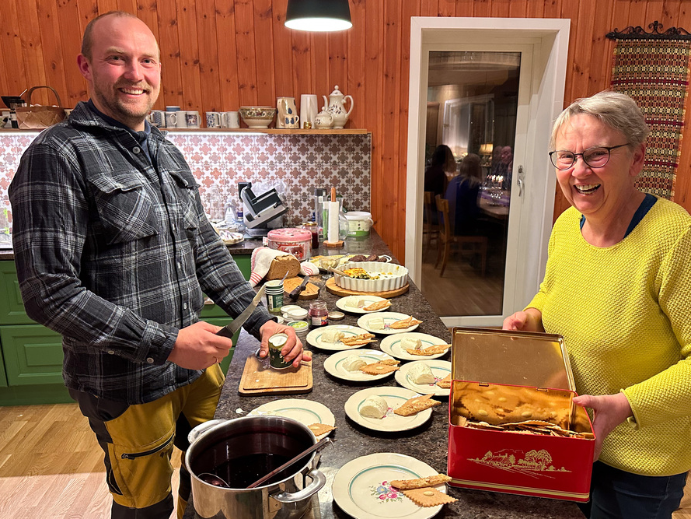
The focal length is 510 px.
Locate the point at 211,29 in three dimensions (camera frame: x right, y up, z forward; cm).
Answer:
(-93, 159, 358)

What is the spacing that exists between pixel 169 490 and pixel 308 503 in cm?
98

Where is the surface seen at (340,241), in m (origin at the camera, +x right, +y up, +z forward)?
(-0.03, 0.11, 3.23)

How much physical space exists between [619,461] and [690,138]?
3699 millimetres

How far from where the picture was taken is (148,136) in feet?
5.19

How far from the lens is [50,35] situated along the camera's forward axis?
351 cm

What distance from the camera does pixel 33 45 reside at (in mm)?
3516

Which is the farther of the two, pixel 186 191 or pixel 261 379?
pixel 186 191

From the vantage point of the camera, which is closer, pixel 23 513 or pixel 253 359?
pixel 253 359

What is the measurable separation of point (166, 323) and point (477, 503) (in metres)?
1.01

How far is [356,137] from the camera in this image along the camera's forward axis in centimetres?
385

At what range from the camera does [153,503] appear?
158cm

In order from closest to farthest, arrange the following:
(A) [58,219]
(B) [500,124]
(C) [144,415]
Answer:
(A) [58,219], (C) [144,415], (B) [500,124]

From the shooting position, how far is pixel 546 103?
3858 millimetres

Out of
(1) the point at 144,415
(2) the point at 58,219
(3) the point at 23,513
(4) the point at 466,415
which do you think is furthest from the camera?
(3) the point at 23,513

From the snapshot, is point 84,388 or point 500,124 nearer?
point 84,388

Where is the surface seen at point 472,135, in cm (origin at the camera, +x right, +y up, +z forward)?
(102, 99, 412)

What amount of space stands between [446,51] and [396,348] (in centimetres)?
303

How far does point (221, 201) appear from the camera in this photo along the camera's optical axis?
382cm

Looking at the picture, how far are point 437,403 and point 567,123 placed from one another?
2.49ft

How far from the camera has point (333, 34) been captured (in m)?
3.66

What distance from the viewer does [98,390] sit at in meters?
1.47

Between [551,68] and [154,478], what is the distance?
3.70 meters
